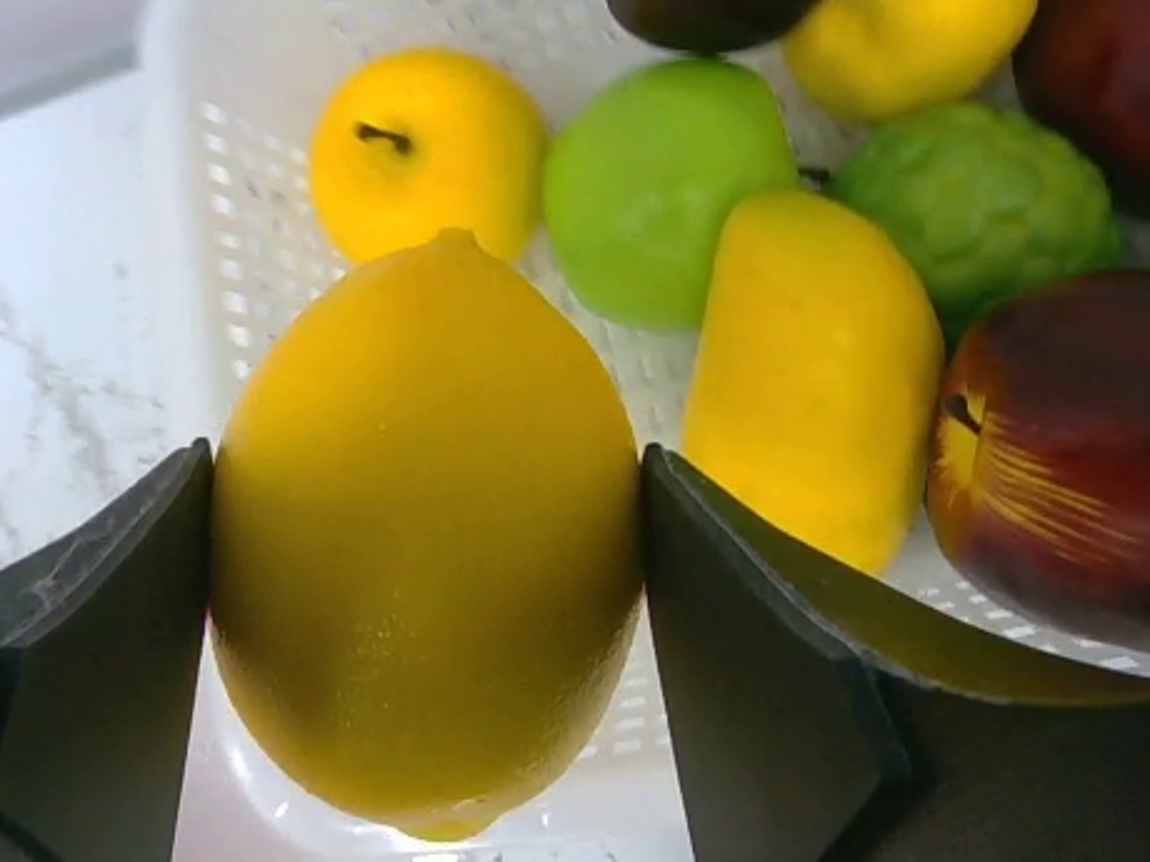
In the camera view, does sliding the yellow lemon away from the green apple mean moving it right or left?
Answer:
left
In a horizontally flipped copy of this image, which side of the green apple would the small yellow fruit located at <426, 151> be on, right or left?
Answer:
right
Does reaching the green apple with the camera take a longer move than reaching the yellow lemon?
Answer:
yes
